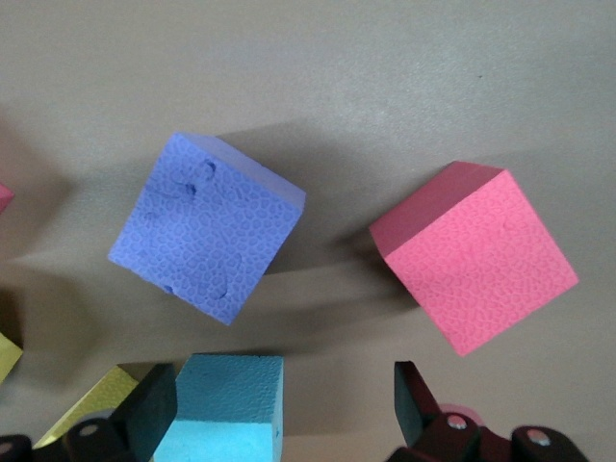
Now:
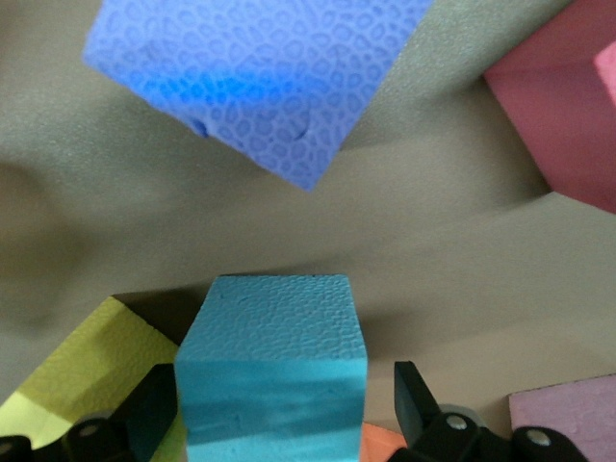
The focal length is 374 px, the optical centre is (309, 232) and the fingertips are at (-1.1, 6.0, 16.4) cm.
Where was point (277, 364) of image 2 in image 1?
[214, 424]
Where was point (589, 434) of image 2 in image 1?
out of view
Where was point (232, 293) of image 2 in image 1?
[198, 368]
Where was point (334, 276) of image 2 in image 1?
[273, 357]
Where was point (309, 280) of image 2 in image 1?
[254, 360]
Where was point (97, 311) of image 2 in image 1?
[106, 375]
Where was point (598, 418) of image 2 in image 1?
out of view
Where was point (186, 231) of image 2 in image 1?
[170, 323]
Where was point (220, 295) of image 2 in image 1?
[190, 371]
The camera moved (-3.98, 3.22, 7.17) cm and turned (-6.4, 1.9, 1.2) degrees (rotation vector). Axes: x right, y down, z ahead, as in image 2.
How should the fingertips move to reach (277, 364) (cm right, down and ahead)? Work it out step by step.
In image 1: (214, 424)
Lens distortion: small
Corrected for the turn = (214, 424) rotated by (6.4, -1.9, -1.2) degrees = (209, 377)
Parallax in x = 209 - 277 = -68 px
Pixels from centre = 209 - 309 = -100 px
Depth = (focal length * move right - pixels from centre * move ahead) / parallax = (374 * (-3.98) - (-100) * 7.17) / (-68) = (-1488.52 - (-717)) / (-68) = -771.52 / (-68) = 11.3 cm
Right of the camera = (x - centre x) * depth / focal length = (277 - 309) * 11.3 / 374 = -1.0 cm
Down from the camera = (y - centre y) * depth / focal length = (364 - 232) * 11.3 / 374 = 4.0 cm
Offset = (right, down, depth) - fingertips = (-1.0, 4.0, 11.3) - (-1.1, 6.0, 16.4) = (0.1, -2.0, -5.1) cm
Between the fingers? no
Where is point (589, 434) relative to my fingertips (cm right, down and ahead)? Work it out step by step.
In image 1: out of view, so can't triangulate
Depth by eye ~ 16.3 cm
Right of the camera = (x - centre x) * depth / focal length = (589 - 309) * 16.3 / 374 = 12.2 cm
Down from the camera = (y - centre y) * depth / focal length = (434 - 232) * 16.3 / 374 = 8.8 cm
Offset = (right, down, depth) - fingertips = (12.2, 8.8, 16.3) - (-1.1, 6.0, 16.4) = (13.3, 2.8, -0.1) cm
Between the fingers? no
